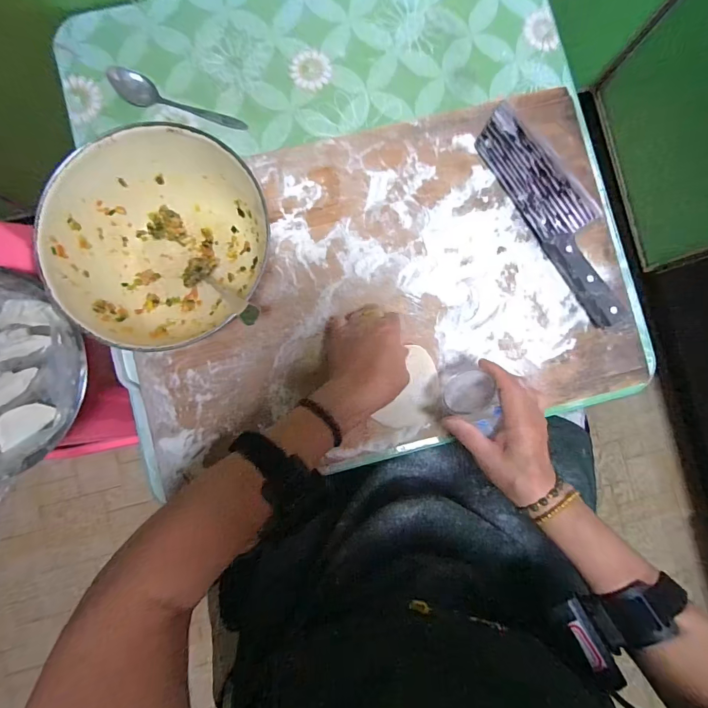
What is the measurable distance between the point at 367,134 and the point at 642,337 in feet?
1.30

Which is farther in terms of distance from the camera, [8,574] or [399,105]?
[8,574]

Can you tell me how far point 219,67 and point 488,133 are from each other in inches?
13.02

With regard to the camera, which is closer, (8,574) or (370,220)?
(370,220)

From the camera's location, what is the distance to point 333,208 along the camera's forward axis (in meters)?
0.44

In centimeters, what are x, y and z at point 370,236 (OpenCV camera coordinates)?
(1.8, -13.4, 43.4)

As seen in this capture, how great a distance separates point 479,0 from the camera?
476mm

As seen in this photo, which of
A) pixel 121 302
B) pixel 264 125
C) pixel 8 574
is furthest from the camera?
pixel 8 574

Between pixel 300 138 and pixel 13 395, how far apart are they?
46.8 centimetres

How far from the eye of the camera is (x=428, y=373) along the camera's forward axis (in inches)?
16.70

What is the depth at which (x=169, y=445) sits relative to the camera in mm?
416

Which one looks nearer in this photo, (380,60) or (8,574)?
(380,60)

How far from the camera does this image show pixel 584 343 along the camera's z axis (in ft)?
1.42

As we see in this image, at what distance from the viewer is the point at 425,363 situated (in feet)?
1.39

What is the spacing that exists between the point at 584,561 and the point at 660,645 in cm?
6.5

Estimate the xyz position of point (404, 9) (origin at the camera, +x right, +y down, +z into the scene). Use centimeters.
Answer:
(6.2, -42.5, 47.2)

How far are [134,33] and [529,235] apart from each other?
0.53 metres

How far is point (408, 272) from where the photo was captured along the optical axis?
1.419 feet

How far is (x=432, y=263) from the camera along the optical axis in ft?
1.43

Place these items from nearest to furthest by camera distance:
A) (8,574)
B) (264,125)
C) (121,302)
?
(121,302), (264,125), (8,574)

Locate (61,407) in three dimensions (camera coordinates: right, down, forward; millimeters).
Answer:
(-338, 62, 443)

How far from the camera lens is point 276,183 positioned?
438 millimetres

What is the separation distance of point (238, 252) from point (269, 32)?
10.99 inches
